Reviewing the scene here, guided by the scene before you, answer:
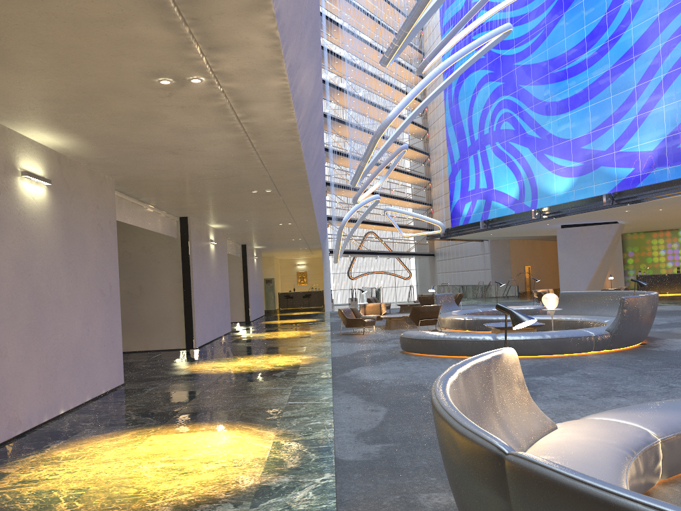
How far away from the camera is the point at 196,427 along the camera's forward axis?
6.51 m

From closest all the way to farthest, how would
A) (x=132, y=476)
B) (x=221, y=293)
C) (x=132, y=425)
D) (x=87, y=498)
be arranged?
(x=87, y=498) < (x=132, y=476) < (x=132, y=425) < (x=221, y=293)

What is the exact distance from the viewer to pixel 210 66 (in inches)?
207

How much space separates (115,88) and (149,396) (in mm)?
4734

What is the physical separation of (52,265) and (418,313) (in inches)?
411

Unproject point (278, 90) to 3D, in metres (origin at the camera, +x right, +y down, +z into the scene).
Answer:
(-0.62, -1.84, 5.89)

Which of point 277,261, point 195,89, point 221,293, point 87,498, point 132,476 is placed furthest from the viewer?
point 277,261

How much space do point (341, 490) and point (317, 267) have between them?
38.8 m

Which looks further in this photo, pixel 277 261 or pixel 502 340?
pixel 277 261

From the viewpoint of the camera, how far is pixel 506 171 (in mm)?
34879

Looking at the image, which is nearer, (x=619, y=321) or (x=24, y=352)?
(x=24, y=352)

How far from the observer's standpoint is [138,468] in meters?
5.11

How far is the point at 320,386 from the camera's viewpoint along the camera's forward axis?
873 centimetres

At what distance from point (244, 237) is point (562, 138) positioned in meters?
17.6

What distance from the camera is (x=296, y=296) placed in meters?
38.6

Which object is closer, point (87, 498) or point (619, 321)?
point (87, 498)

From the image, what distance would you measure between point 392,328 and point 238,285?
10260mm

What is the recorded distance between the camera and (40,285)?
23.5 ft

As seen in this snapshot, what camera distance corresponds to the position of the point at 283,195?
12.7m

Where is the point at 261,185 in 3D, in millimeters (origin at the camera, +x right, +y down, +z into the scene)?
(-1520, -1729, 11371)

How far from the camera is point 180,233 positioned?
1527 cm

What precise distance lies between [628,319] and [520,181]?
24335 mm

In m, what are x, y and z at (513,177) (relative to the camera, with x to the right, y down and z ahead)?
(10.04, -5.68, 34.30)
